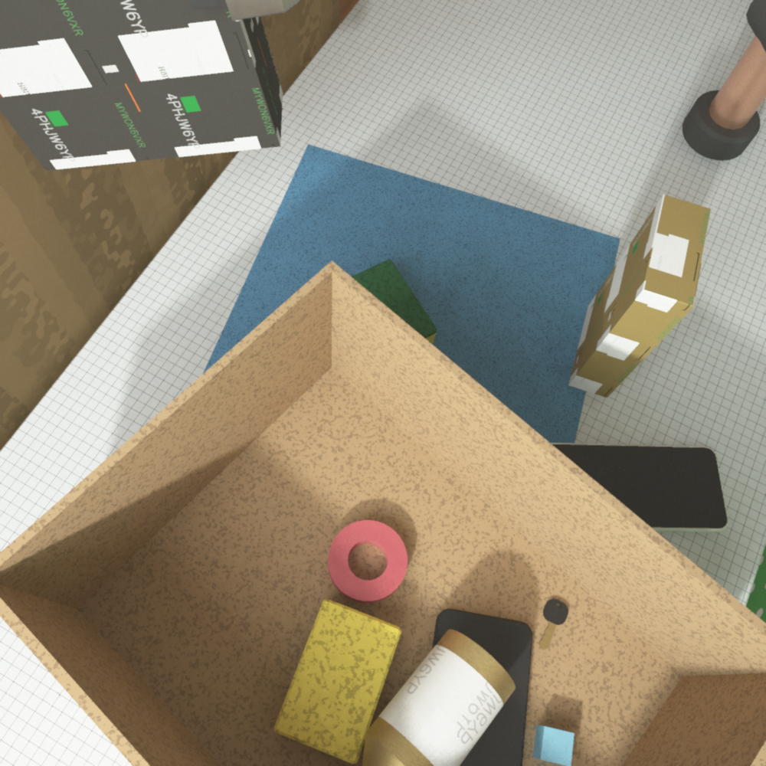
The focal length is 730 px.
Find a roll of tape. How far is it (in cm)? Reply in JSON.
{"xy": [376, 538], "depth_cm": 59.2}
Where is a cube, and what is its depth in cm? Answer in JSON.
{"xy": [553, 745], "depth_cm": 53.9}
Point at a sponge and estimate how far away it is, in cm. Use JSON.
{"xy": [338, 681], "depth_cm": 53.5}
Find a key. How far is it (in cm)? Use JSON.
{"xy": [552, 620], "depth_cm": 59.2}
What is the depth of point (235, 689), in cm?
56.0
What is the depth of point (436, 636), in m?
0.577
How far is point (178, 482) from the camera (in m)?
0.561
